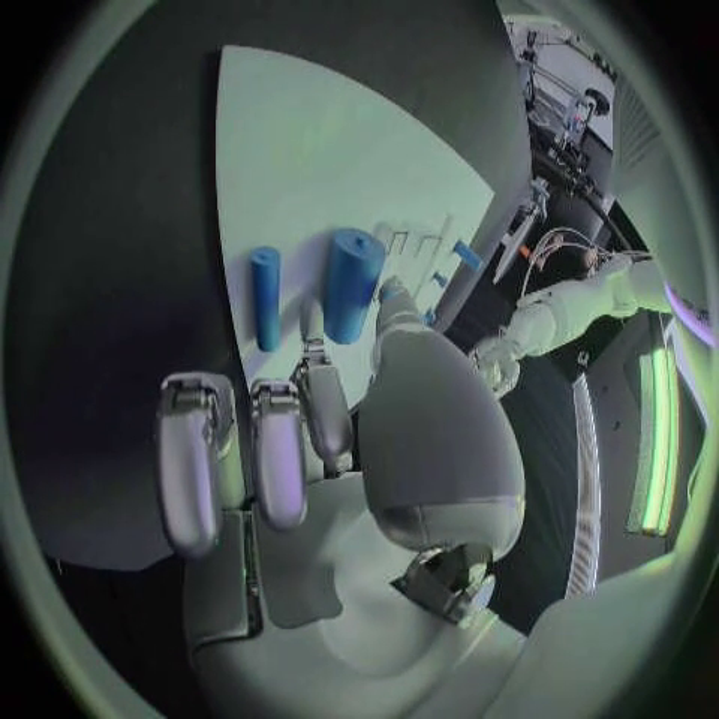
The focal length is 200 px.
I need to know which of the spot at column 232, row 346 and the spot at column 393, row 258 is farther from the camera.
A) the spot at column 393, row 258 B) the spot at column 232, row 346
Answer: A
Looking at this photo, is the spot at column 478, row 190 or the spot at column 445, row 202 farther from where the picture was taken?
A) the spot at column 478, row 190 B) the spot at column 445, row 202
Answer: A
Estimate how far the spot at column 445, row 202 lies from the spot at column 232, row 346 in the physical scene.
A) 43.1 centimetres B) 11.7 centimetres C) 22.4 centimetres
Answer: C
